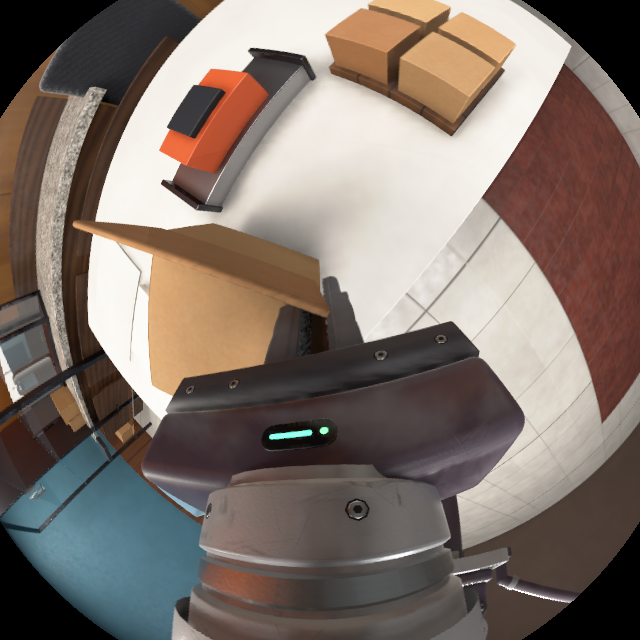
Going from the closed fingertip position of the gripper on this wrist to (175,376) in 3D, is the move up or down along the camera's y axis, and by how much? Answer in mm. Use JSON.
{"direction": "down", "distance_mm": 88}

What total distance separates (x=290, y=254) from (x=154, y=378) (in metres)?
0.232

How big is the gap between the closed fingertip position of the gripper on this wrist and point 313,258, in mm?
121

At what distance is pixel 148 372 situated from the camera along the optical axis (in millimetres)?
512

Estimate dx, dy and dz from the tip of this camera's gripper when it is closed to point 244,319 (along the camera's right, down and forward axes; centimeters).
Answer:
(-6.4, 2.1, 1.0)

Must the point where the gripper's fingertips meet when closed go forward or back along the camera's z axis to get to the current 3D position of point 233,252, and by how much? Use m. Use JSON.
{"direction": "back", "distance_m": 0.029}

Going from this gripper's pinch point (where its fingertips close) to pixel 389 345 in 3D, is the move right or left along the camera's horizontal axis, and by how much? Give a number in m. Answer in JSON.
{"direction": "right", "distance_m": 0.025}

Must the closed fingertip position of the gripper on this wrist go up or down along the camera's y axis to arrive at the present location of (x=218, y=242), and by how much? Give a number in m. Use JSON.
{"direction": "up", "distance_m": 0.051}

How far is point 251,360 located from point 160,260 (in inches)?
5.15

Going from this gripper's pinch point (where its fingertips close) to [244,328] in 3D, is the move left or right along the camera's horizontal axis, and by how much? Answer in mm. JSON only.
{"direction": "left", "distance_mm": 66}

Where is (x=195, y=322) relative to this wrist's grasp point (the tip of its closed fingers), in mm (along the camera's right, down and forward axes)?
(-116, 24, 11)

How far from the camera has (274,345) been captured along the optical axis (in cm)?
10.9

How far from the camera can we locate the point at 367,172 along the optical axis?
246mm

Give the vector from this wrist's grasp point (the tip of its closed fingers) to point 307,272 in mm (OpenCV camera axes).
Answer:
(-9, -23, 27)

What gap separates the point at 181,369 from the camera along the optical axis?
0.220 meters

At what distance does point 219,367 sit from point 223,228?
0.172 meters

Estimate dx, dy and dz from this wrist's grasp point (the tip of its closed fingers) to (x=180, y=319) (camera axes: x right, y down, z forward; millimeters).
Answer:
(-133, 21, 9)

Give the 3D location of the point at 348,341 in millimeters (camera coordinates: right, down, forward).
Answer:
(12, 9, 97)

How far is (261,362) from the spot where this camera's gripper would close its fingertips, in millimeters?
88

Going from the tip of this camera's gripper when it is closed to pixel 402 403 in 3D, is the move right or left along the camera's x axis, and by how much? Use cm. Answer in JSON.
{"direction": "right", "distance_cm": 2.2}
